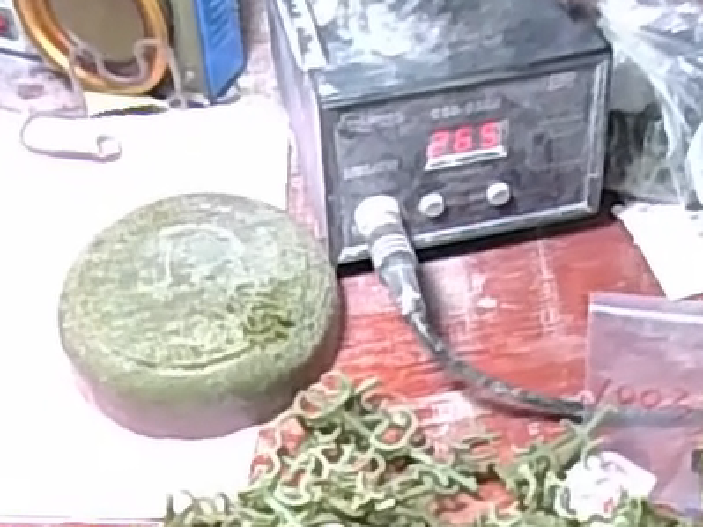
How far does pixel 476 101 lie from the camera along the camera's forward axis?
1.374 feet

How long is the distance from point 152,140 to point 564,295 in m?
0.208

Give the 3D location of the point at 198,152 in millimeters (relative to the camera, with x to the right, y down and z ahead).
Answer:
(-72, -52, 529)

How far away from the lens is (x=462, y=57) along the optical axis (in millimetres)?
414

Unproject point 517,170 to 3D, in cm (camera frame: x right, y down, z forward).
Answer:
(6.7, -3.7, 44.6)

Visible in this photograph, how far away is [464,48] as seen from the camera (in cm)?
41.9

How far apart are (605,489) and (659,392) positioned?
48 mm

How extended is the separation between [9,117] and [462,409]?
0.269 meters

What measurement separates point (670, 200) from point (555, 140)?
73mm

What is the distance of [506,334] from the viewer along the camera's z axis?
17.43 inches

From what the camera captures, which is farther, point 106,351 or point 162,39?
point 162,39

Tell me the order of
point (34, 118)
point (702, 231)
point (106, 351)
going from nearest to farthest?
point (106, 351) < point (702, 231) < point (34, 118)

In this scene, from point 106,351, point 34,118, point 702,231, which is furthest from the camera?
point 34,118

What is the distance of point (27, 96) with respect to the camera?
559 millimetres

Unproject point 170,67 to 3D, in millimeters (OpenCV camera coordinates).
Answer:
(-82, -88, 509)

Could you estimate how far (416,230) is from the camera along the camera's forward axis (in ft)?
1.484

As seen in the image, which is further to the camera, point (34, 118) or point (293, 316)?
point (34, 118)

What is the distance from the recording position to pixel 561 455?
0.390 meters

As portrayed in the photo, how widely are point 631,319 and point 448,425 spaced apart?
9.0cm

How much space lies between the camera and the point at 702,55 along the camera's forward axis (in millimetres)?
453

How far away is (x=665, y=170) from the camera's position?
18.50 inches

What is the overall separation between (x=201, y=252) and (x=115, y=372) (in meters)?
0.058

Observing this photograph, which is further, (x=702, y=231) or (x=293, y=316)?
(x=702, y=231)
